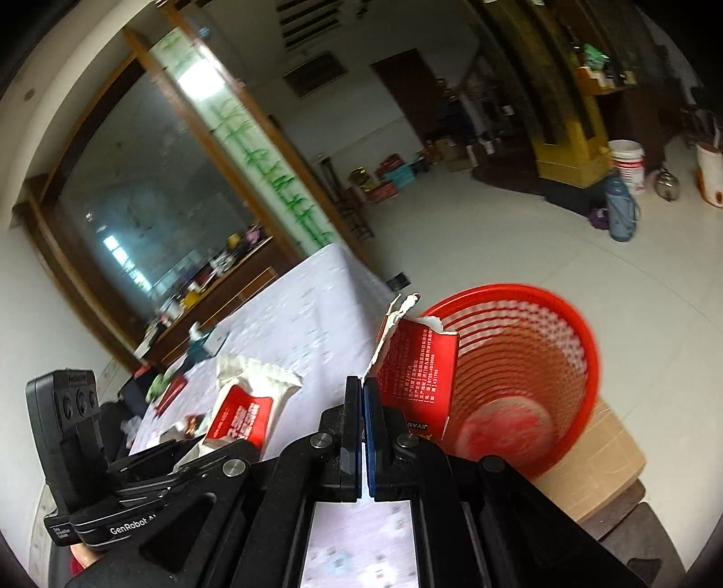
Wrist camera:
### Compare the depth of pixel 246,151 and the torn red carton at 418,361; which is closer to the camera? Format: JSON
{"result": "torn red carton at 418,361"}

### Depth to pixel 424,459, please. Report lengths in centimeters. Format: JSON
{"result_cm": 6.9}

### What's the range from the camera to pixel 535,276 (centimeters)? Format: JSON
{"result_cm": 127.0}

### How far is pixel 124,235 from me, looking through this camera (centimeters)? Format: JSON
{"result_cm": 118.9}

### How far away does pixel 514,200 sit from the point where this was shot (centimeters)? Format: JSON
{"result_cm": 193.4}

